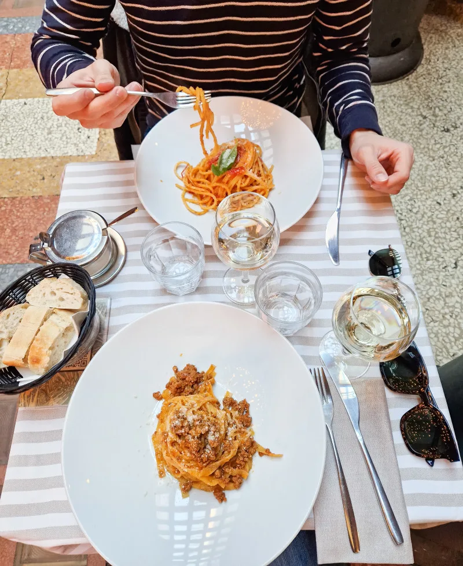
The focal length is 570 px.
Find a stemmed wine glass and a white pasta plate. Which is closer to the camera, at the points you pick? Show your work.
Stemmed wine glass: at (245, 241), depth ≈ 67.5 cm
White pasta plate: at (229, 126), depth ≈ 83.7 cm
Comparison: 67.5 < 83.7
Closer to the camera: stemmed wine glass
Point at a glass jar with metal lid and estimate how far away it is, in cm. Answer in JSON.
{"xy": [76, 243], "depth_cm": 71.8}
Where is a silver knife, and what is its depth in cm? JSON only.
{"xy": [355, 421], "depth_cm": 63.4}
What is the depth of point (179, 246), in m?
0.749
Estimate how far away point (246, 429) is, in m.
0.642
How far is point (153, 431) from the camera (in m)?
0.648
